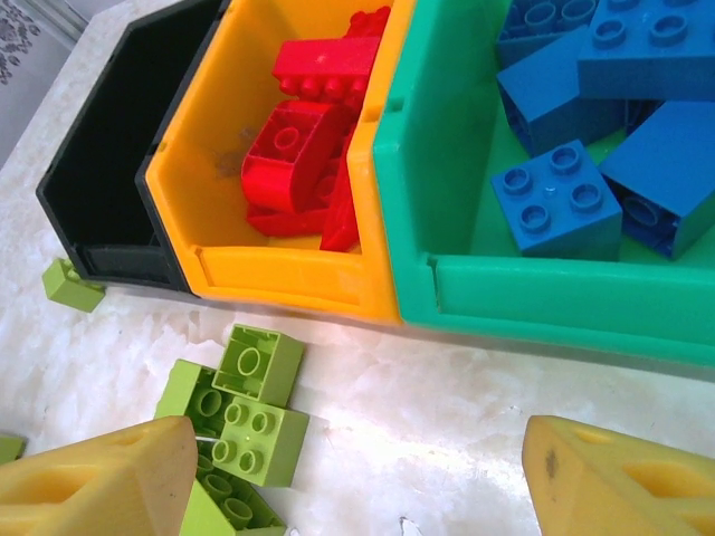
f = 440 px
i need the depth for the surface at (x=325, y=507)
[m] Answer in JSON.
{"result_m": 0.181}
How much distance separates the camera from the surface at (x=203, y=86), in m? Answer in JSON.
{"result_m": 0.217}
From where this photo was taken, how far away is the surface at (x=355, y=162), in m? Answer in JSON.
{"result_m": 0.141}
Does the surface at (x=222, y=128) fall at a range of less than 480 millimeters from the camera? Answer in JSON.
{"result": true}
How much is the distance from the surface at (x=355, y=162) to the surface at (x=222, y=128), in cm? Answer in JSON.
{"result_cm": 11.7}
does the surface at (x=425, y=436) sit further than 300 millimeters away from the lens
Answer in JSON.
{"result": false}
